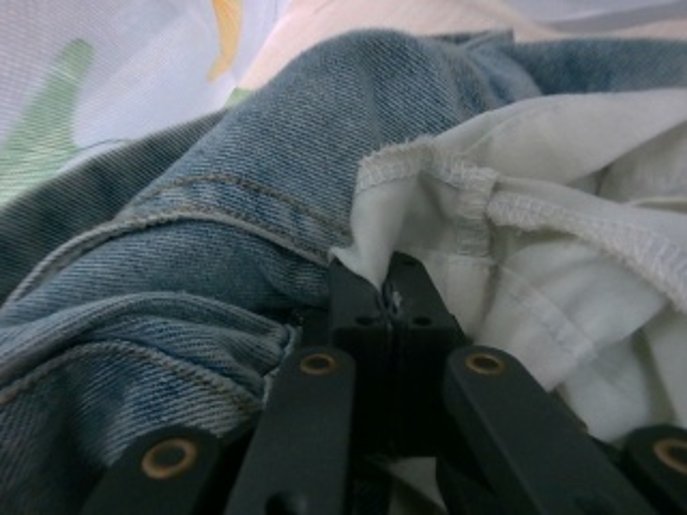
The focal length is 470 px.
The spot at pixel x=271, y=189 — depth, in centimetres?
It's roughly 9.8 cm from the lens.
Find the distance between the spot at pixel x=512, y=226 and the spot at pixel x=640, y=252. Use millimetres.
Close to 25 mm.
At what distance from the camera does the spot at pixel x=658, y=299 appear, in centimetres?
I'd estimate 8.9 cm.
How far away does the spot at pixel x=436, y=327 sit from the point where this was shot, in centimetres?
It's about 7.8 cm away.
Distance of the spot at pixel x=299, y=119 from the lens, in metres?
Roughly 0.120 m.
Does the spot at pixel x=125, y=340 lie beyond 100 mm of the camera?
No
